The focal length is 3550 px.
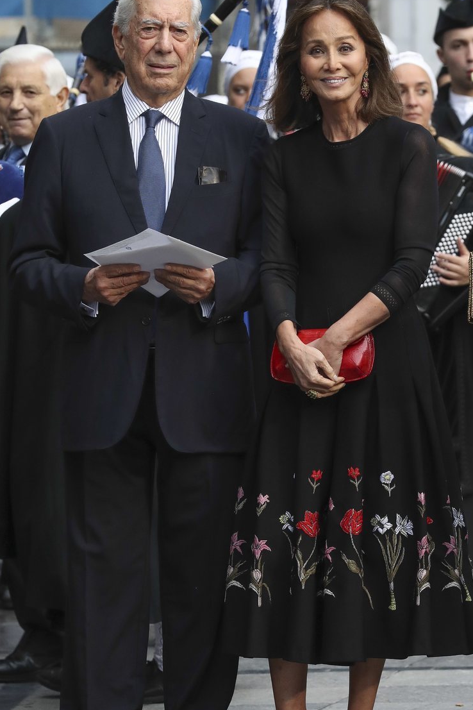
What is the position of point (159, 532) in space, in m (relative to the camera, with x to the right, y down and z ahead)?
(-0.20, 0.47, 9.40)

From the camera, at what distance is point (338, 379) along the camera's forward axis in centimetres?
864

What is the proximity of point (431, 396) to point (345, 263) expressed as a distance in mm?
399

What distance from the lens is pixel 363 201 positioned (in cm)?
885

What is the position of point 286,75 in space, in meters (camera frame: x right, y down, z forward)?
(0.13, -0.73, 9.27)

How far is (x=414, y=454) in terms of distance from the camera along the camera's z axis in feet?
28.7

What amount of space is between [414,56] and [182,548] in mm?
5472

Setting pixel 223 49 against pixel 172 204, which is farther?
pixel 223 49

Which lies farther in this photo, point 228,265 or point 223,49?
point 223,49

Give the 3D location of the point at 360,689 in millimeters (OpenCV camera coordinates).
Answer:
(310, 836, 8860)

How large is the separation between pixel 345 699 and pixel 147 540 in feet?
7.76

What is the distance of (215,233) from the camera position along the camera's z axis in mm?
9253

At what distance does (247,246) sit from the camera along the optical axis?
9.42 metres

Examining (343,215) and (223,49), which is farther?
(223,49)

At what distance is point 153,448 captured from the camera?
9.36m

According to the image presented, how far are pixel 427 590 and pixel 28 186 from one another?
5.28 feet

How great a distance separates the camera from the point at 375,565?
28.5 ft

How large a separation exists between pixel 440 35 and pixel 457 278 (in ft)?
11.2

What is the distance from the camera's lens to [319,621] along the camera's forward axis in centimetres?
871

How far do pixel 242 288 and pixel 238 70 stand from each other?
22.6 ft

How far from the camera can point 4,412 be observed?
12393 mm
